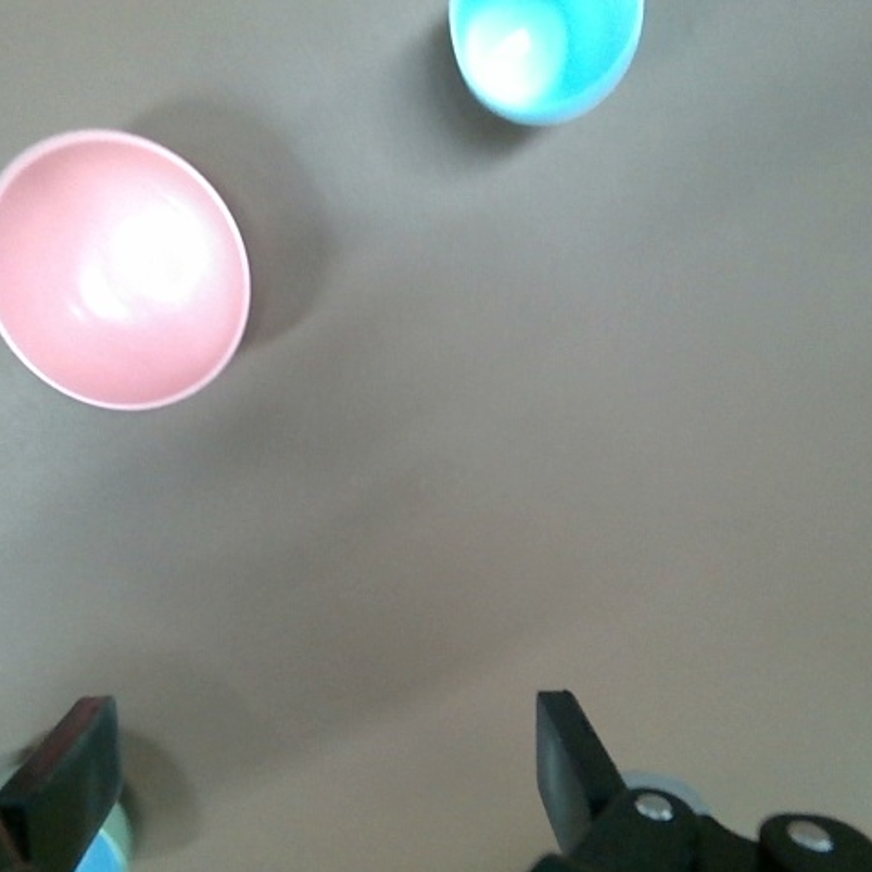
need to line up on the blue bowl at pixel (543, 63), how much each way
9.6cm right, 22.8cm up
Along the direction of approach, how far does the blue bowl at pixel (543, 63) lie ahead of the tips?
21.9cm
